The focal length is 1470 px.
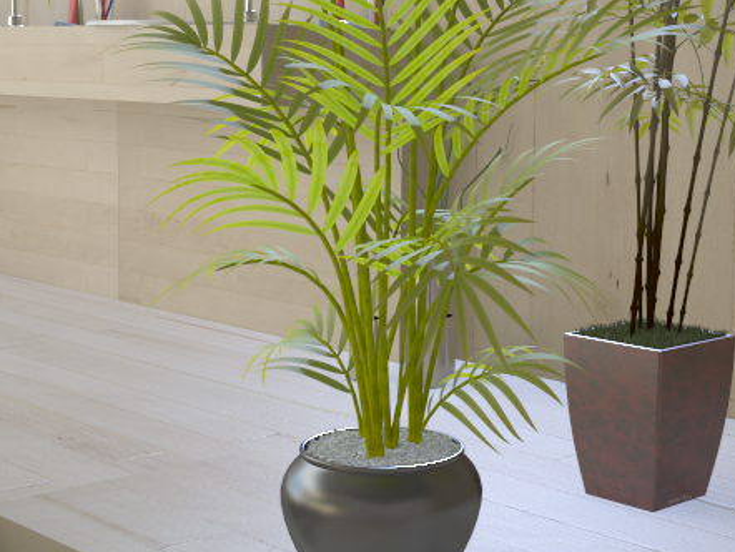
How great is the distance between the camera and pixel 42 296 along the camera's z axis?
14.5 feet

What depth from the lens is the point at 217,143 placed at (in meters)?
3.93

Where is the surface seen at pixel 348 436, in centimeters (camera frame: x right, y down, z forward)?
(-2, 21, 195)

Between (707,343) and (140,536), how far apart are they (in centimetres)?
91

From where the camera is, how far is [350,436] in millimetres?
1950

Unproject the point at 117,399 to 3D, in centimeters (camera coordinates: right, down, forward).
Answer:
(-51, 25, 310)

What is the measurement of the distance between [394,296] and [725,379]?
3.99 ft

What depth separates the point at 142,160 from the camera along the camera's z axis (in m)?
4.21

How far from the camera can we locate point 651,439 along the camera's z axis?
227cm

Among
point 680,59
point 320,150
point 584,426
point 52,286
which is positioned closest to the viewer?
point 320,150

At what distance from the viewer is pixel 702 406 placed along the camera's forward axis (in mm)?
2325

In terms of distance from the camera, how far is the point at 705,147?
9.52 ft

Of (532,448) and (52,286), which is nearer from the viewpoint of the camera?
(532,448)

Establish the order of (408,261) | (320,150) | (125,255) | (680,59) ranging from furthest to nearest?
(125,255), (680,59), (408,261), (320,150)

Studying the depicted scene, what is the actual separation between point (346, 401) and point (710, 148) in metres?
0.91

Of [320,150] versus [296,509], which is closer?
[320,150]

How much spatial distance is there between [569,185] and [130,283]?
1.59m

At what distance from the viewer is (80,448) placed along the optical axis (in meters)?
2.73

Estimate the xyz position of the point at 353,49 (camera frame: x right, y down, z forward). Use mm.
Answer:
(-16, -265, 1721)

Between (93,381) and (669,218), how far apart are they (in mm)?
1289

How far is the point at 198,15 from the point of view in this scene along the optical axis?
200 centimetres

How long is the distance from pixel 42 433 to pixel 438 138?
4.40ft

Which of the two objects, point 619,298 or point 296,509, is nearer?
point 296,509
